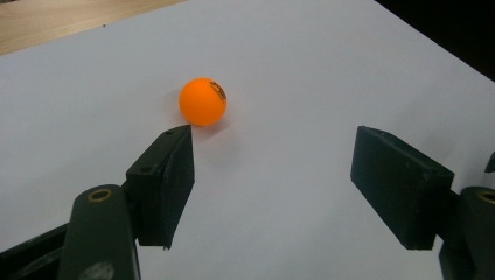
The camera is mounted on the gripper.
<question>What width must the gripper clear to close on the orange ball seen at column 201, row 98? Round it.</question>
<answer>4 cm</answer>
